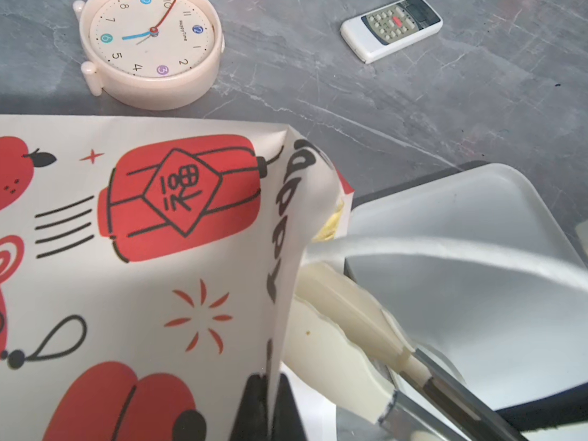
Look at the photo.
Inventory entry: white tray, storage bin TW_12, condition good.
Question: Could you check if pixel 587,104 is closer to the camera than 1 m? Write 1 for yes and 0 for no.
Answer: 1

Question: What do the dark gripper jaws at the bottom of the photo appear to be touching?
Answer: the edge of a printed sheet

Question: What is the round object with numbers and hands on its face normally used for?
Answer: telling the time

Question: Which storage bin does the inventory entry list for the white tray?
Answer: TW_12

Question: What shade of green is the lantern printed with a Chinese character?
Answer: The printed lantern is red, not green.

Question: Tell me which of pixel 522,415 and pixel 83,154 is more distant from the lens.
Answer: pixel 83,154

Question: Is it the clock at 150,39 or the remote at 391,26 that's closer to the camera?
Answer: clock

